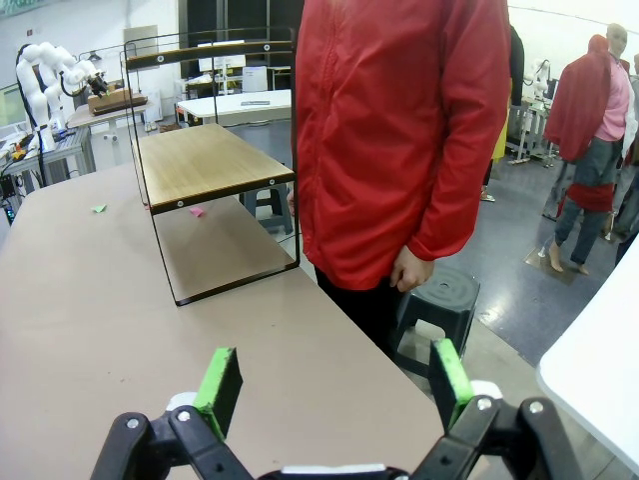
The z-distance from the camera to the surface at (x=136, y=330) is 449 millimeters.
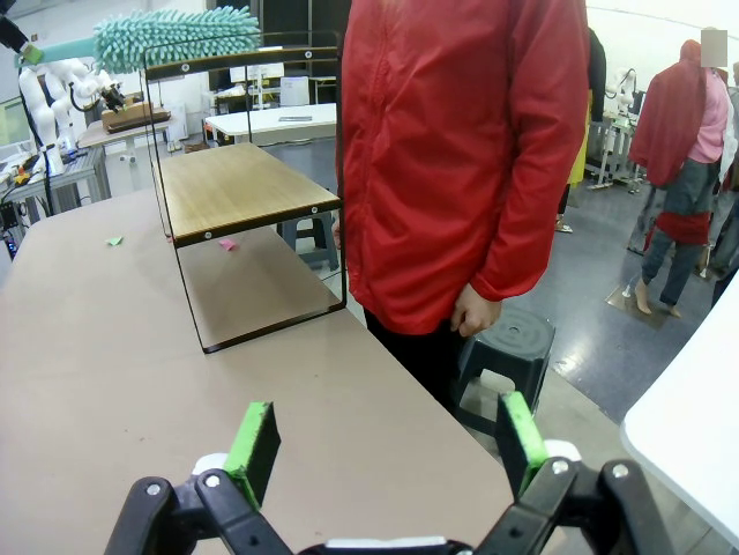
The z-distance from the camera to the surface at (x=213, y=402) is 428 millimeters.
